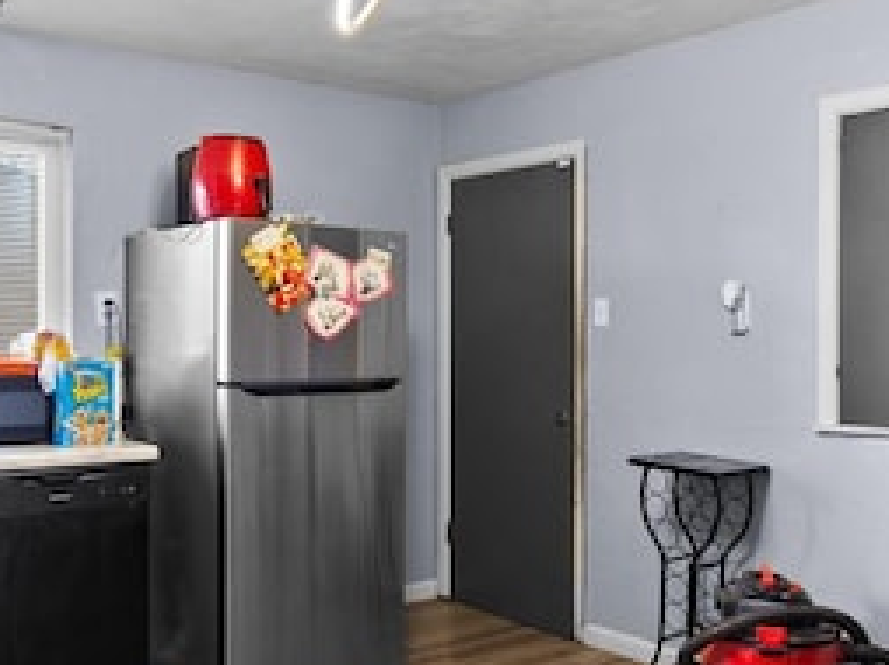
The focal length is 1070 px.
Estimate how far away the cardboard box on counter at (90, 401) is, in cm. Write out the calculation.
Opposite edges: (86, 357), (86, 445)
Physical size ≈ 29.8 cm
Size in the image = 445 − 357 = 88 px
Distance from the camera = focal length × physical size / size in the image = 1070 × 29.8 / 88 = 362.3 cm
